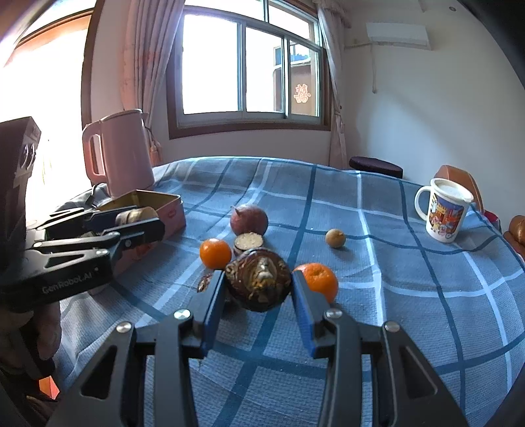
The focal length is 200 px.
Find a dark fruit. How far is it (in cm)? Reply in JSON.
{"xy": [259, 278], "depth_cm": 10.6}
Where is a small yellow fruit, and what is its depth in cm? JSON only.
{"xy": [334, 237], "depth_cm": 25.2}
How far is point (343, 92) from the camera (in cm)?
189.7
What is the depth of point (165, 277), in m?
0.208
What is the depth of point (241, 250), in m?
0.216
